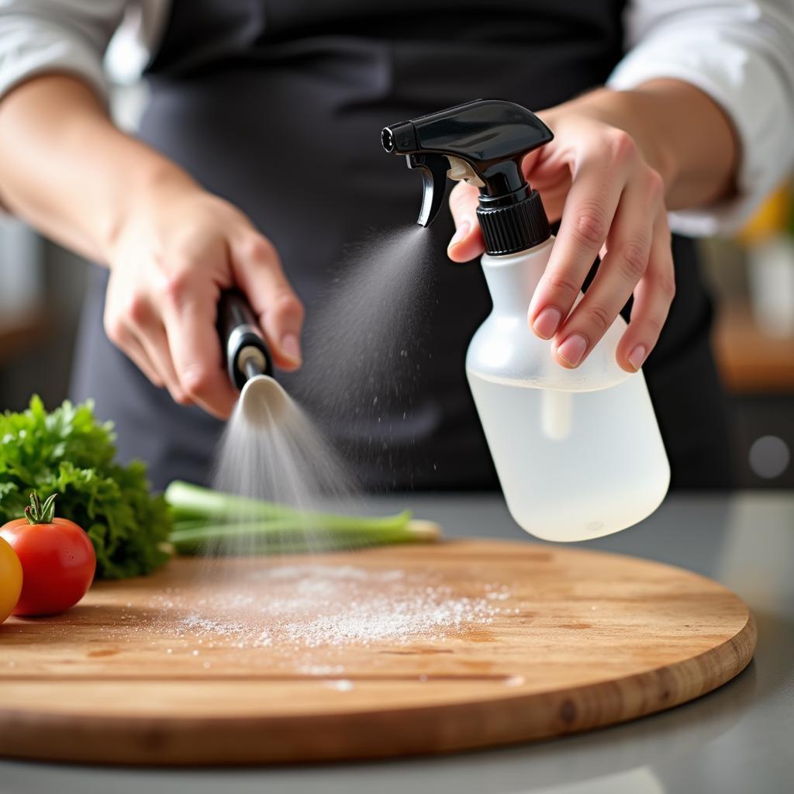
please estimate depth for the black bottle cap
A) 173 millimeters
B) 1728 millimeters
C) 802 millimeters
D) 372 millimeters
=> C
Given the point at x=388, y=65 and the point at x=499, y=388, return the one closer to the camera.
A) the point at x=388, y=65
B) the point at x=499, y=388
=> B
How far away does the spray bottle located at x=511, y=369 sit from the point where this was shot?
A) 814 millimeters
B) 334 millimeters
C) 522 millimeters
=> A
How far back from the lens is the point at x=164, y=333?
A) 1913 millimeters
B) 225 millimeters
C) 937 millimeters
D) 459 millimeters
=> C
